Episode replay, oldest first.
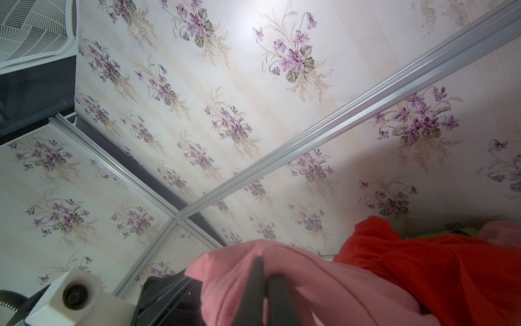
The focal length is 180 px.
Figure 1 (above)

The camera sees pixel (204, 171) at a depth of 27 inches.
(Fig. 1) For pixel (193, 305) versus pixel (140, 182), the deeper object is pixel (140, 182).
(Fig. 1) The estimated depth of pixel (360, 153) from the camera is 16 inches.
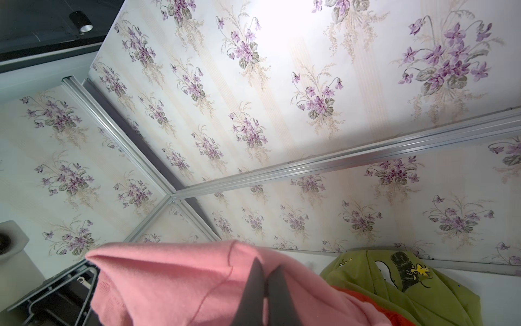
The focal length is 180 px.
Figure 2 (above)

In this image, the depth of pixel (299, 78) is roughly 17 inches.
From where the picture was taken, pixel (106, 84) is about 28 inches away.
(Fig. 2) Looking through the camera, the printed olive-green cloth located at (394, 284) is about 19 inches away.
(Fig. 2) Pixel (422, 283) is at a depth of 17 inches.
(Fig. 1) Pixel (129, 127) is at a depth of 27 inches.
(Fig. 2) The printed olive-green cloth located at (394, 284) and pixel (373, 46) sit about 21 inches from each other.
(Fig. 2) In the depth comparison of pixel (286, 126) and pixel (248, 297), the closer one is pixel (248, 297).
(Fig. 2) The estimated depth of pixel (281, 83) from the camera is 18 inches.
